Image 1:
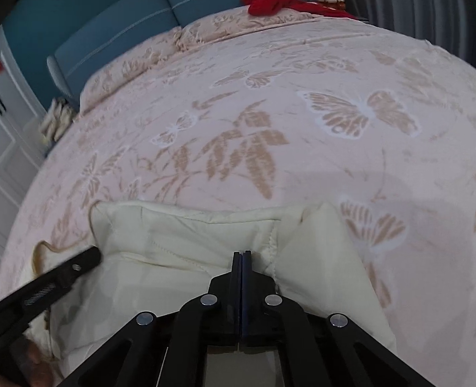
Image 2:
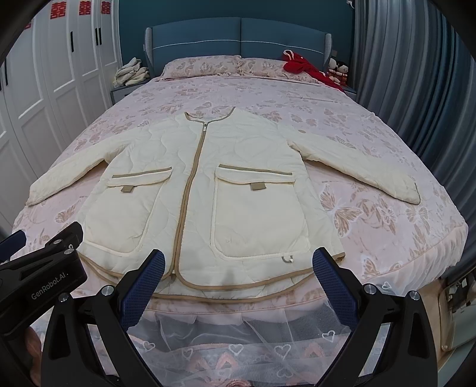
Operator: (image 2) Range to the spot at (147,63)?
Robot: 138 cm
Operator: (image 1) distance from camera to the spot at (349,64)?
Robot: 26 cm
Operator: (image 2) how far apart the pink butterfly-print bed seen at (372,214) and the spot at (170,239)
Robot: 41 cm
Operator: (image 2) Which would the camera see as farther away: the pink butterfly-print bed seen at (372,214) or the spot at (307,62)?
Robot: the spot at (307,62)
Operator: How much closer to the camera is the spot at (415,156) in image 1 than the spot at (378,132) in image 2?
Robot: 58 cm
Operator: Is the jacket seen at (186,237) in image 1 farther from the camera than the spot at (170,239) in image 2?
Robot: no
